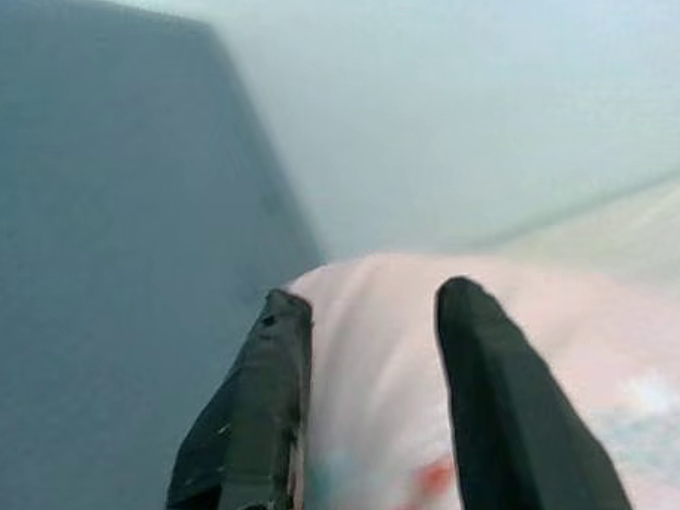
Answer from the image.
Question: the point at 373,260 vs the point at 251,52, which is further away
Answer in a sentence.
Answer: Looking at the point at 373,260 and the point at 251,52, the one further back is the point at 251,52.

Question: What depth would a depth sensor at the camera report for the point at 604,389? Answer in a sentence.
Answer: The depth of the point at 604,389 is 31.6 cm.

Question: Which object lies further away from the lens, the point at 236,452 or the point at 246,75? Answer in a sentence.
Answer: When the point at 236,452 and the point at 246,75 are compared by camera distance, the farther is the point at 246,75.

Question: Distance of the point at 254,370 from the lens? Answer in a sentence.
Answer: From the lens, the point at 254,370 is about 7.7 cm away.

Question: is the point at 506,395 closer than 6 cm to the camera
Answer: No

